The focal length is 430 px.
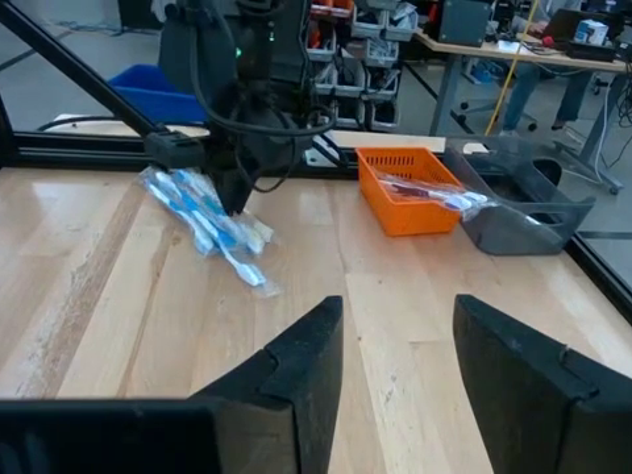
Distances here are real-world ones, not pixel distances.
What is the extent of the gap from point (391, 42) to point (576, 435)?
2225 mm

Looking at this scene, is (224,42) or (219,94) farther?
(219,94)

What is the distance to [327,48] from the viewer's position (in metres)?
2.12

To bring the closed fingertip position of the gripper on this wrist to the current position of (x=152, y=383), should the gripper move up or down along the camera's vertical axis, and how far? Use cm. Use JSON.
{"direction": "down", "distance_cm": 9.4}

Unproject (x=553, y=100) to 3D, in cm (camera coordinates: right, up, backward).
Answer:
(208.8, 119.9, -353.5)

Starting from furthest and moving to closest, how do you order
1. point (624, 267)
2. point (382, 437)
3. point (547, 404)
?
point (624, 267), point (382, 437), point (547, 404)

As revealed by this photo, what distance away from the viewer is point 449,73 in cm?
241.0

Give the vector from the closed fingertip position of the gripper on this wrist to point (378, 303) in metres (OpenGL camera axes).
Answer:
(0.043, -0.048, -0.319)

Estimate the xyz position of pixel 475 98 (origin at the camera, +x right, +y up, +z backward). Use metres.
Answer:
(1.364, 1.182, -3.497)

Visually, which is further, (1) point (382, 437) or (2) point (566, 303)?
(2) point (566, 303)

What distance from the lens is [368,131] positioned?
230.4 centimetres

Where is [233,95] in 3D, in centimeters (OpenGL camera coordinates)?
(-6.9, 12.0, -36.8)

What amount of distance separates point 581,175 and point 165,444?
327.6cm

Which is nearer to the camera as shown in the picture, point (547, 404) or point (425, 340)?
point (547, 404)

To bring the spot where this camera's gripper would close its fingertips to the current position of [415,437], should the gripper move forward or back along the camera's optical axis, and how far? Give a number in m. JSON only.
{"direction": "forward", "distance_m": 0.204}

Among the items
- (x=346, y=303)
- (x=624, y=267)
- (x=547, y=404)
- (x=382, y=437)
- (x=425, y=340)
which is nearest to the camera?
(x=547, y=404)

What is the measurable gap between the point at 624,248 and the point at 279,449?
2598 mm

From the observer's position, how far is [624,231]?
2.21 m

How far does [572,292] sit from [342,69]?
196.9 centimetres

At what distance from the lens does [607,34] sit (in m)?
2.28

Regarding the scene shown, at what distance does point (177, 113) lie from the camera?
82.03 inches

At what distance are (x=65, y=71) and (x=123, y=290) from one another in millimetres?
285

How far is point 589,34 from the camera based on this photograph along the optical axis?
2.22 metres

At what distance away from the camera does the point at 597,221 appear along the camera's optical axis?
2.28 meters

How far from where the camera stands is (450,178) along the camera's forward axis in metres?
0.54

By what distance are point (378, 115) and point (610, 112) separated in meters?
1.55

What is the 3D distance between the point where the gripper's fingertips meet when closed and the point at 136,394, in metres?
0.29
